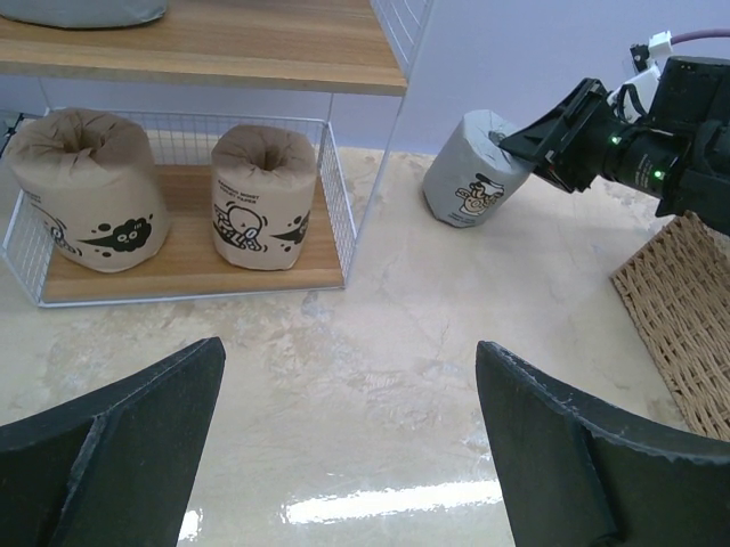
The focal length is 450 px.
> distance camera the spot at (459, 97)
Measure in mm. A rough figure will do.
634
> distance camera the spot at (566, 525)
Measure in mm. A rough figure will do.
82
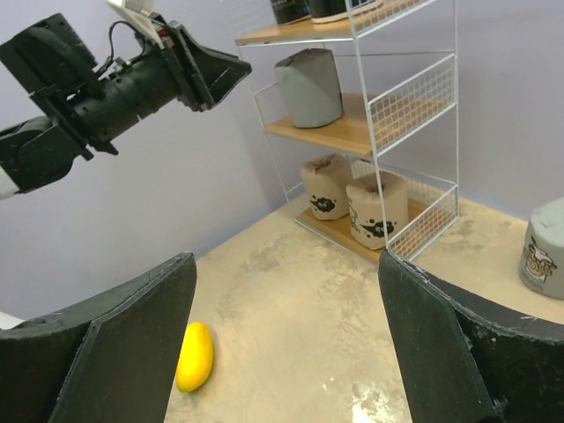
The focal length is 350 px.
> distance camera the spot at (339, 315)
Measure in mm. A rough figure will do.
589
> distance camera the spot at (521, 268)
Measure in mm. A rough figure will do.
534
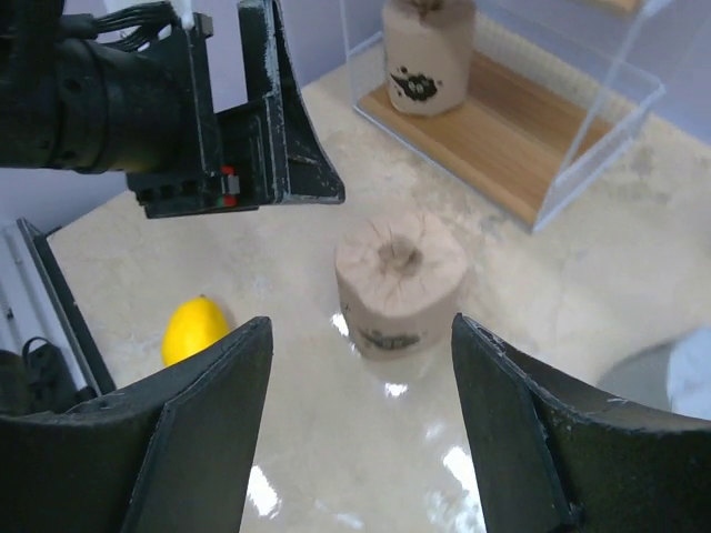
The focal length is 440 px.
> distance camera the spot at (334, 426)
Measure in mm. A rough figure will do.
405
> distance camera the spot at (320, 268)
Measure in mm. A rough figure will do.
485
